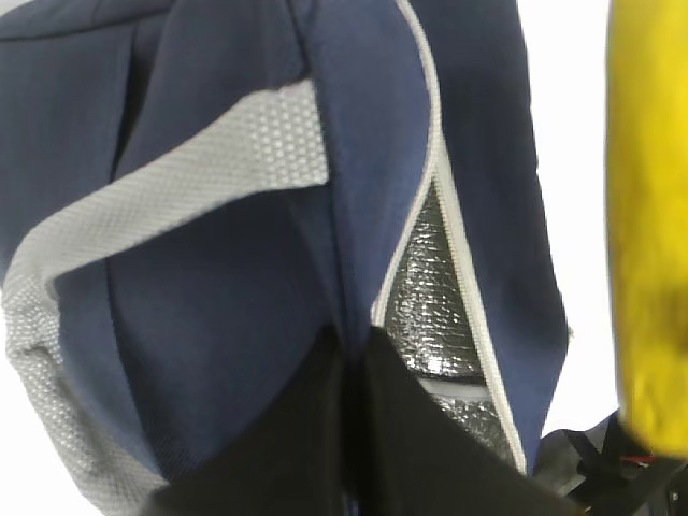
distance camera to the spot at pixel x=572, y=245 (millimetres): 465
deeper of the spot at pixel x=591, y=234 and the spot at pixel x=476, y=466: spot at pixel x=591, y=234
real distance the spot at pixel x=555, y=441 to the spot at pixel x=459, y=469 (millimetres): 1736
